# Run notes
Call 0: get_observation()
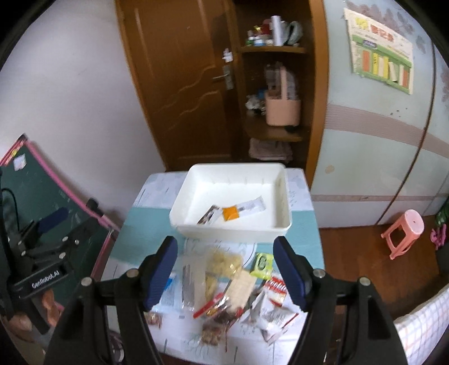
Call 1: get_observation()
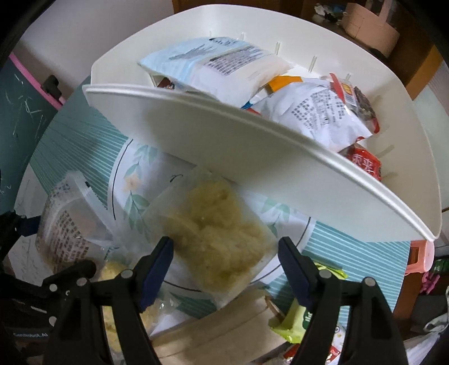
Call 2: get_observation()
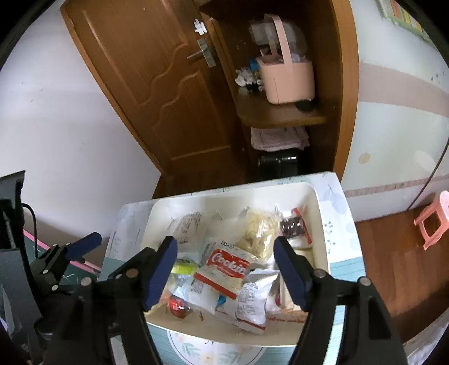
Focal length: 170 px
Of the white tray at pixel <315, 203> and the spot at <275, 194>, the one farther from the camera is the spot at <275, 194>.
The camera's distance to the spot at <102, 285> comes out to 0.07 m.
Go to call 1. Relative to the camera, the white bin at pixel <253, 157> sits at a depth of 0.09 m.
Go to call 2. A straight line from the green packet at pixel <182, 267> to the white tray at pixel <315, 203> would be 0.23 m long.
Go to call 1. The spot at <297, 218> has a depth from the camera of 0.13 m.
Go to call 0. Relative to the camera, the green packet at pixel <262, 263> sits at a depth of 0.38 m.
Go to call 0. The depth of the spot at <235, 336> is 0.28 m.
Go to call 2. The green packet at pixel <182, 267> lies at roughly 0.25 m from the camera.
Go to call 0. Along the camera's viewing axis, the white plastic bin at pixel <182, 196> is 0.52 m out.
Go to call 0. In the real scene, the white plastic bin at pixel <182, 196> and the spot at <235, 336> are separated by 0.42 m, point to point.
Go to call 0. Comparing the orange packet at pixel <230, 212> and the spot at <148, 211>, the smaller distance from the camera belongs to the orange packet at pixel <230, 212>.
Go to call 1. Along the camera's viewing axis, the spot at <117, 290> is 0.06 m out.
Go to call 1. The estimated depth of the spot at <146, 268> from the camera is 0.08 m.
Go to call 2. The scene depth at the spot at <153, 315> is 0.24 m.
